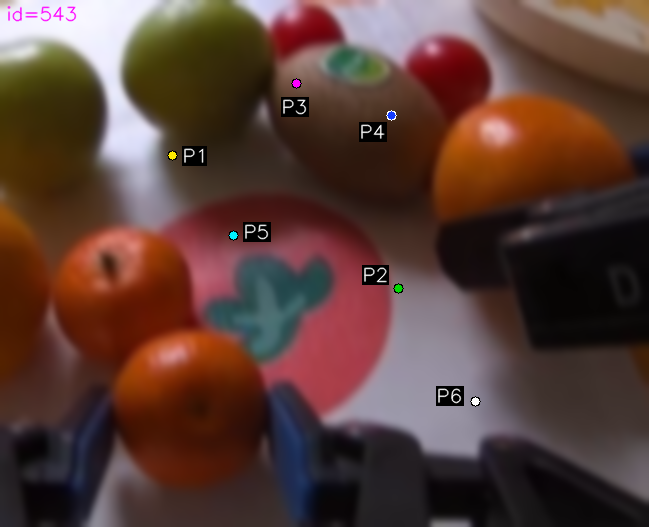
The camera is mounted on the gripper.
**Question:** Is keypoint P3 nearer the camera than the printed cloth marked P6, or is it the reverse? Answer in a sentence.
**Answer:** Of the two, keypoint P3 and the printed cloth marked P6, the one nearest the camera is the printed cloth marked P6.

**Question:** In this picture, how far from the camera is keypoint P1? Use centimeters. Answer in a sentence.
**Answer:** Keypoint P1 has a depth from the camera of 24.0 centimetres.

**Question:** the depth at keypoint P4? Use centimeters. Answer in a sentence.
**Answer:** The image puts keypoint P4 at a depth of 20.2 centimetres.

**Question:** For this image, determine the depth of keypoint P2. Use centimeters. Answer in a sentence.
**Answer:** From the look of it, keypoint P2 is 20.2 centimetres from the camera.

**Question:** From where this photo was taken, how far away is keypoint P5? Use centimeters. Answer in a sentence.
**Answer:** The estimated depth of keypoint P5 from the camera is 21.6 centimetres.

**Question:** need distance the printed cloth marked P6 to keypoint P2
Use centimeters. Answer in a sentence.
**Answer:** A straight line from the printed cloth marked P6 to keypoint P2 would be 4.2 centimetres long.

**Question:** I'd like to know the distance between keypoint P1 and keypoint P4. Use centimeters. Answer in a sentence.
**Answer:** Between keypoint P1 and keypoint P4, the distance is 8.5 centimetres.

